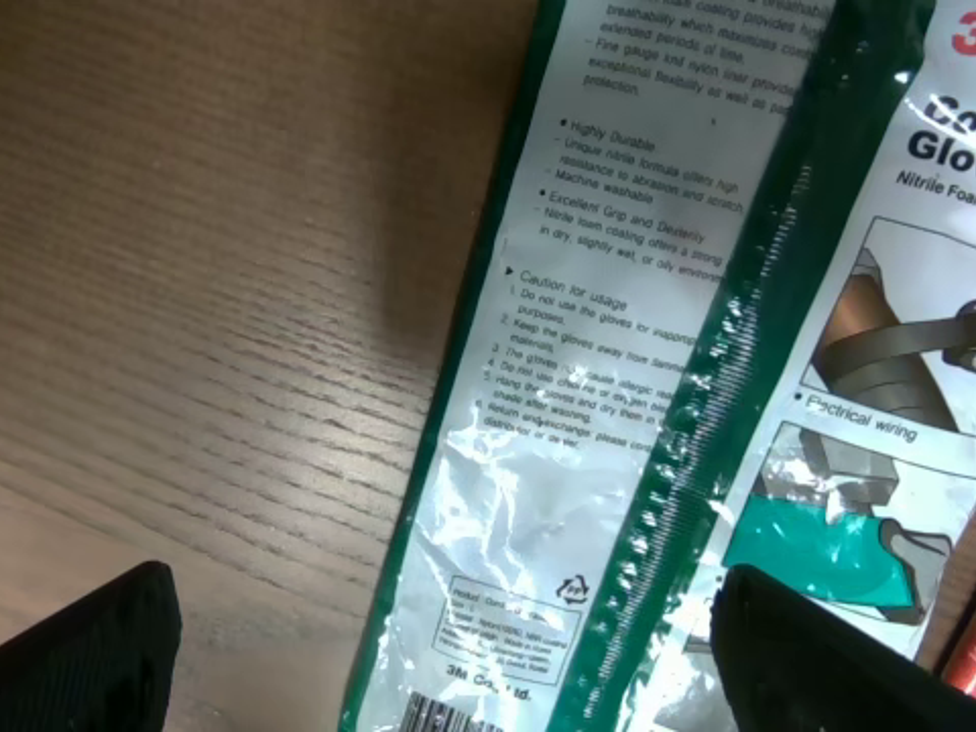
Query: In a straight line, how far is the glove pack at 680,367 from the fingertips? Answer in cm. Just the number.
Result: 8.6
